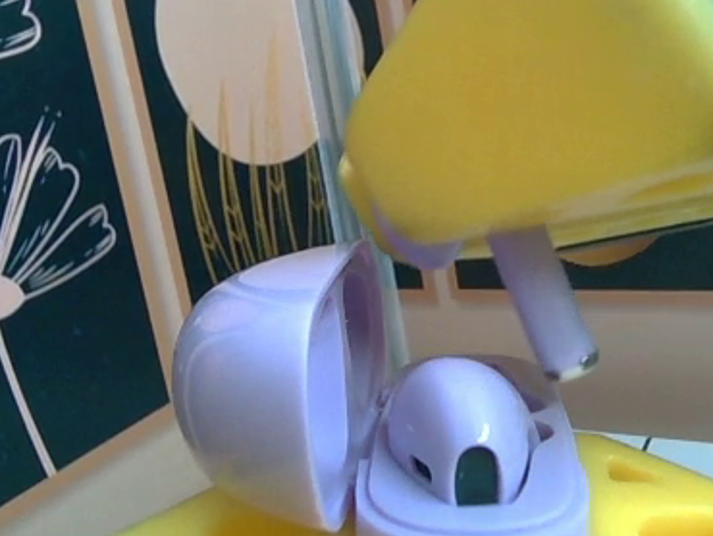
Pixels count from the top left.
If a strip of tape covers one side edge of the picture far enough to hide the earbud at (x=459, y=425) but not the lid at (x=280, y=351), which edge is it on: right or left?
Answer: right
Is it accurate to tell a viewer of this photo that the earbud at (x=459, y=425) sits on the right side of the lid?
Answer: yes
